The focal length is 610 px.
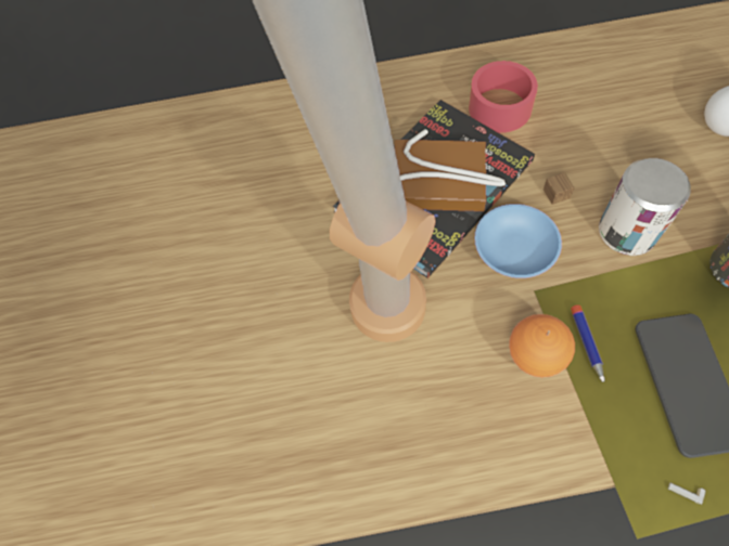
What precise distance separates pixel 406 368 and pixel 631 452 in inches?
10.33

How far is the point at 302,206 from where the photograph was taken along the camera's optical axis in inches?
33.30

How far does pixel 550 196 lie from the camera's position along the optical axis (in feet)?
2.676

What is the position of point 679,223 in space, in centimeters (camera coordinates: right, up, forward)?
(40.8, 6.4, 79.5)

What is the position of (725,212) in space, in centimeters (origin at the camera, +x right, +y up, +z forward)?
(46.9, 7.8, 79.8)

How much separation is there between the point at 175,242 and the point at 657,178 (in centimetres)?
61.0

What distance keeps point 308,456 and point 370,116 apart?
0.436 metres

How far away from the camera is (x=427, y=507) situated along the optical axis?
2.155ft

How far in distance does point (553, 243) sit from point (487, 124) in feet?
0.696

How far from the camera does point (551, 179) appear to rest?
808 mm

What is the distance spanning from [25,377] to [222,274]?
0.882ft

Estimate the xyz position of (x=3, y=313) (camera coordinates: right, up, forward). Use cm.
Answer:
(-47.0, -5.3, 79.9)

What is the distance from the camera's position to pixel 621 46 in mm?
944

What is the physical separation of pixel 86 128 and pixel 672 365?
87.6 cm

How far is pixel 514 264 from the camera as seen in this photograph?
779 millimetres

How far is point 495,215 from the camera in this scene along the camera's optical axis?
79.4 cm

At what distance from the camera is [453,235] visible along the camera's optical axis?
792mm

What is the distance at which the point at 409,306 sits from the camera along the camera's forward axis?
0.728 meters
